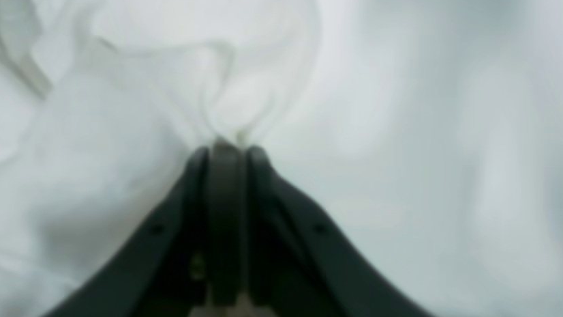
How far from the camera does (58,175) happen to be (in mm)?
120

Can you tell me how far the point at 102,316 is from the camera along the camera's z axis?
0.055 m

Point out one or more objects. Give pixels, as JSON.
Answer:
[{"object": "T-shirt", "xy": [75, 118]}]

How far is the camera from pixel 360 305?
0.203ft

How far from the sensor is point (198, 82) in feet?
0.408

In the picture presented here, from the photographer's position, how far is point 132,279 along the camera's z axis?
65mm

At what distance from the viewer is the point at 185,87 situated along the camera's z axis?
4.87 inches

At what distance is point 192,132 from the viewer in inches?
4.81
